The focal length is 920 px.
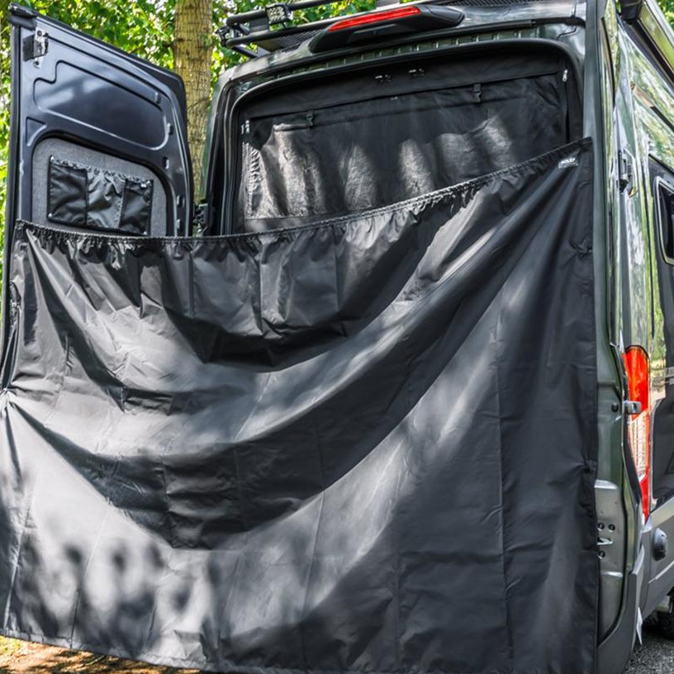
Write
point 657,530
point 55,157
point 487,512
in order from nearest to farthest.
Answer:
point 487,512
point 657,530
point 55,157

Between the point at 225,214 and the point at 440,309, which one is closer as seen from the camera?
the point at 440,309

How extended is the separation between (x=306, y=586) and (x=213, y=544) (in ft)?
1.28

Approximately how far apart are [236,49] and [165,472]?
234cm

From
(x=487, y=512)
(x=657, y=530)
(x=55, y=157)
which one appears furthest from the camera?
(x=55, y=157)

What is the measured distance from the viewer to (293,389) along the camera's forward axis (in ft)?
10.2

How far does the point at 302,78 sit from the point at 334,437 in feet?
6.25

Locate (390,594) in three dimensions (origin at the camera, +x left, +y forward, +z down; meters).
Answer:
(-0.17, 2.82, 0.80)

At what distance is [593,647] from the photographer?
270 cm

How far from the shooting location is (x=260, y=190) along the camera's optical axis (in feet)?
14.9

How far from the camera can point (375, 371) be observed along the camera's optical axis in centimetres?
299

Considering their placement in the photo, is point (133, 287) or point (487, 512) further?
point (133, 287)

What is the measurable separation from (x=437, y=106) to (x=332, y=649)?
2351 mm

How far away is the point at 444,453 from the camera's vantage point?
2856mm

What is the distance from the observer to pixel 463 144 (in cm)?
401

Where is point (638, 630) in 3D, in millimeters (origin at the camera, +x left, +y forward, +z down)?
(-992, 2965, 964)

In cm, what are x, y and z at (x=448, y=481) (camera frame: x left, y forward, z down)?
(-35, 284, 45)

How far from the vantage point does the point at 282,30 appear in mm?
4340

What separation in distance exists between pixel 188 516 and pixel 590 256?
1598mm

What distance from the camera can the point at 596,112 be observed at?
292cm

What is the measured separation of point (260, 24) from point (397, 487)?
2.56 meters

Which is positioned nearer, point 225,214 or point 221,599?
point 221,599

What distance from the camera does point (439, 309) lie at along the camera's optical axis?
2930 millimetres
